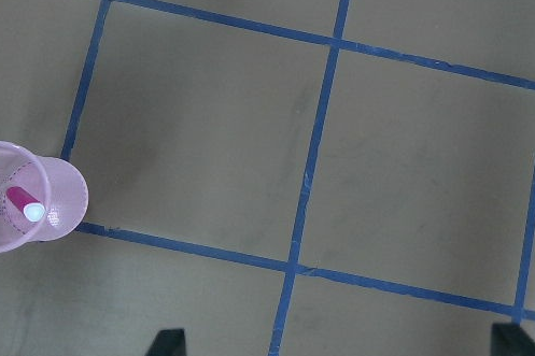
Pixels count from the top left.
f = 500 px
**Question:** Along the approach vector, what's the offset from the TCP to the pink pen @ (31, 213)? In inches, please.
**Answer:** approximately 8.9 inches

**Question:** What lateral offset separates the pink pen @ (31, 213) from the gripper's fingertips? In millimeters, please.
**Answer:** left 219 millimeters

